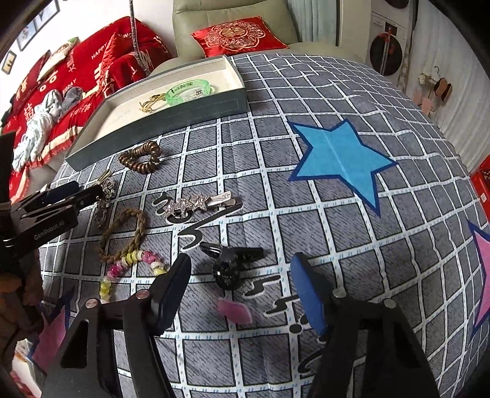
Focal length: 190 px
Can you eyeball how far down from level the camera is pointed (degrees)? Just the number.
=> 57
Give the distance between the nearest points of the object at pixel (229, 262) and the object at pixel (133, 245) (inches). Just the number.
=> 2.2
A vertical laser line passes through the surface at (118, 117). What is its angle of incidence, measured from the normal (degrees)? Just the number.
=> 1
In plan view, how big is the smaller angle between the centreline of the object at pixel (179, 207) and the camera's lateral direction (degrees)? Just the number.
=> 3
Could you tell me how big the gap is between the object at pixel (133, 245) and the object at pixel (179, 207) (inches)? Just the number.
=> 0.4
